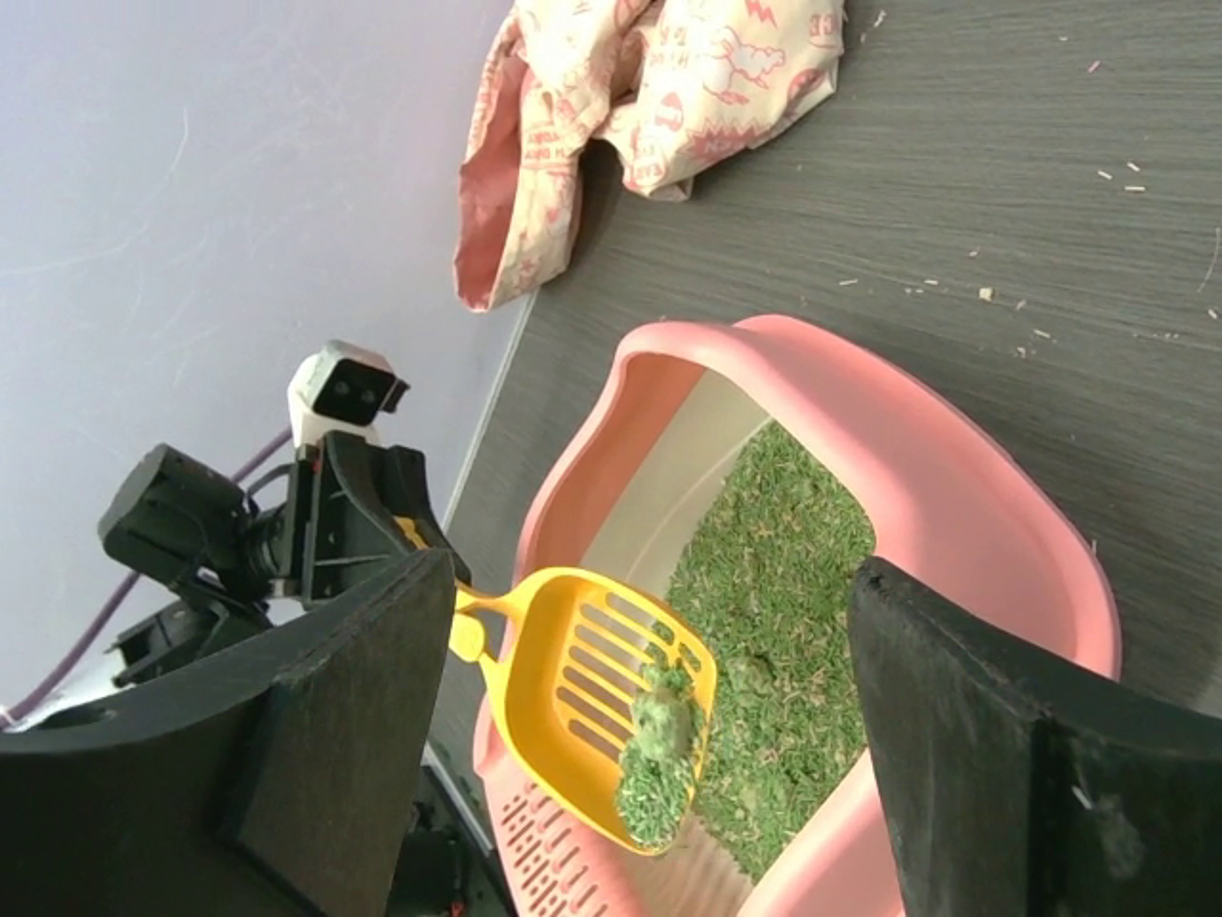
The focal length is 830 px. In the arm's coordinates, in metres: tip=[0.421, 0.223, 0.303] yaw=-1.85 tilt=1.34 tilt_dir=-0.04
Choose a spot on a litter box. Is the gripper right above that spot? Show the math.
Litter box: at (917, 497)
Spot straight below the gripper: (1150, 687)
Offset right in the picture ≈ -0.023 m
Offset up in the picture ≈ 0.056 m
Picture right, in the arm's axes = (cos(yaw), sin(yaw)) = (cos(-1.85), sin(-1.85)) = (-0.276, -0.961)
Picture up, in the arm's axes = (-sin(yaw), cos(yaw)) = (0.961, -0.276)
Move = offset right · picture right + offset up · picture up = -0.023 · (-0.276, -0.961) + 0.056 · (0.961, -0.276) = (0.060, 0.007) m
Goal = tip + move = (0.421, 0.223) + (0.060, 0.007) = (0.481, 0.230) m
Length of the move = √(0.060² + 0.007²) = 0.060 m
Lined up (within 0.02 m)? 0.060 ≥ 0.02, so no
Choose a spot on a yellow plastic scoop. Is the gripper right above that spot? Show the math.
Yellow plastic scoop: at (590, 625)
Spot straight below the gripper: (1150, 687)
Offset right in the picture ≈ -0.185 m
Offset up in the picture ≈ 0.031 m
Picture right, in the arm's axes = (cos(yaw), sin(yaw)) = (cos(-1.85), sin(-1.85)) = (-0.276, -0.961)
Picture up, in the arm's axes = (-sin(yaw), cos(yaw)) = (0.961, -0.276)
Move = offset right · picture right + offset up · picture up = -0.185 · (-0.276, -0.961) + 0.031 · (0.961, -0.276) = (0.081, 0.169) m
Goal = tip + move = (0.421, 0.223) + (0.081, 0.169) = (0.502, 0.392) m
Length of the move = √(0.081² + 0.169²) = 0.187 m
Lined up (within 0.02 m)? 0.187 ≥ 0.02, so no
